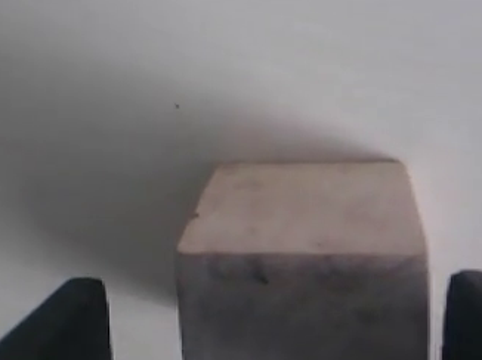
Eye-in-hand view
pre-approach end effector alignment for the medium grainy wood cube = right: 4 millimetres, up: 15 millimetres
